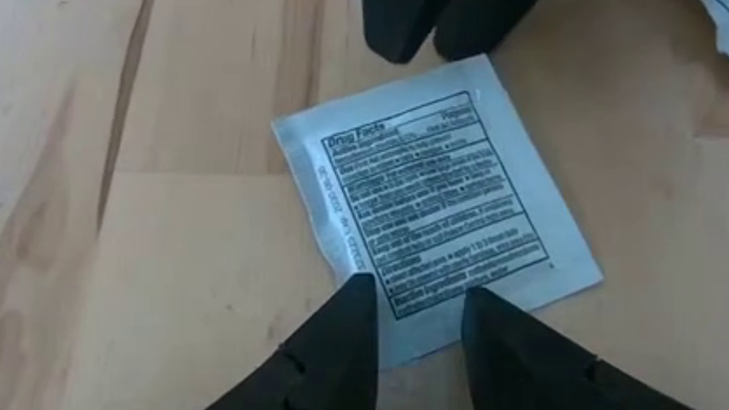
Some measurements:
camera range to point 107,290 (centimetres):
11.2
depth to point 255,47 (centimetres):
13.6
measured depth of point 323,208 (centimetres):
11.9
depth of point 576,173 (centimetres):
12.4
